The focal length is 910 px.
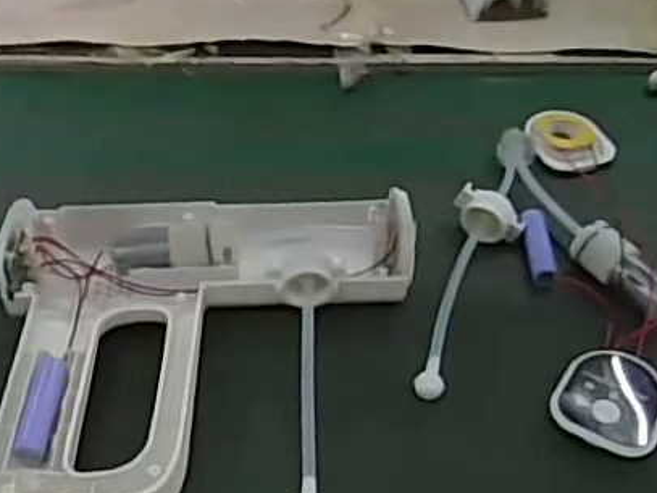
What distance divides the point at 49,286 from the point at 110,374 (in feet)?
0.199

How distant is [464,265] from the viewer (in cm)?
49.9

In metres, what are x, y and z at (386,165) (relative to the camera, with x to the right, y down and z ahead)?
(0.037, -0.051, 0.572)

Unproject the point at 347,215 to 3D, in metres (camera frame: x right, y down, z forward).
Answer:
(0.011, -0.017, 0.510)

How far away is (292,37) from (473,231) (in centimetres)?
23.0

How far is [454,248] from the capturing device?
52.0cm

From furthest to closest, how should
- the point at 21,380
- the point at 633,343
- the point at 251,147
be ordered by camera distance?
the point at 251,147 > the point at 633,343 > the point at 21,380

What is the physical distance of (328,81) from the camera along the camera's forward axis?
2.074 ft

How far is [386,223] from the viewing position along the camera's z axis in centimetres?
50.1

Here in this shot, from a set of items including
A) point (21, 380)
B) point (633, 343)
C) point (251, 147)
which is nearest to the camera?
point (21, 380)

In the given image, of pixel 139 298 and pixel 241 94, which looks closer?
pixel 139 298

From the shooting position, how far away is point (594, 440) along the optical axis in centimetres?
42.7

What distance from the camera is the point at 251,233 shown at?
0.499 m

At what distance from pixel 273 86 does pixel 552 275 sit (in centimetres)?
23.8

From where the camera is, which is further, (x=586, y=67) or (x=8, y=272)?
(x=586, y=67)

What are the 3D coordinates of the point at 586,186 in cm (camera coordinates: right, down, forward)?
(16.0, -3.7, 56.5)

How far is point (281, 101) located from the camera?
0.616 m

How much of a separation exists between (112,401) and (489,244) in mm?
229

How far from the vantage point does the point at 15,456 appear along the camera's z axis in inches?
15.90

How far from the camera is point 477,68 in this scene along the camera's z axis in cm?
64.2

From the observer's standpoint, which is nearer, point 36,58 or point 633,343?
point 633,343

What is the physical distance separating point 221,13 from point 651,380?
0.435 meters

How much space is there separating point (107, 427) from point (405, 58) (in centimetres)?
34.7
